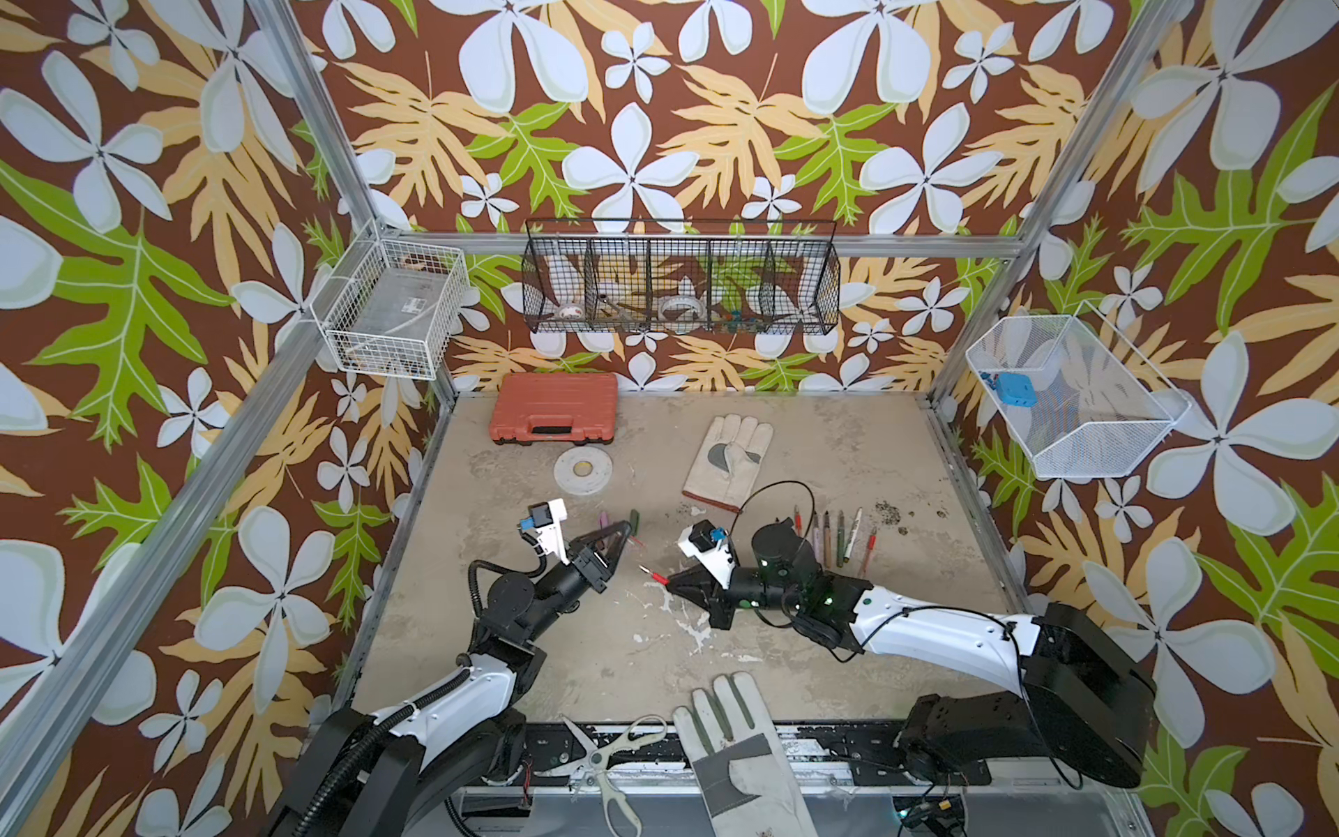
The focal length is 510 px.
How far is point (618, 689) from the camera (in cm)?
82.5
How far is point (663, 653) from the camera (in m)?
0.86
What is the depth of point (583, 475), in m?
1.07
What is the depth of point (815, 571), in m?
0.64
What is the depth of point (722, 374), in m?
1.22
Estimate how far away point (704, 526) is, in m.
0.67
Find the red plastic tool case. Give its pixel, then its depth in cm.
(579, 408), 116.1 cm
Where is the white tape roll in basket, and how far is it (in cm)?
(685, 310), 109.2 cm
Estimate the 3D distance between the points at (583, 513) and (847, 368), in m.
0.70
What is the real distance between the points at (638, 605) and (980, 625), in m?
0.55
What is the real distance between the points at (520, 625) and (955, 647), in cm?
48.0
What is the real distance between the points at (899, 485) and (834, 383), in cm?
30.3
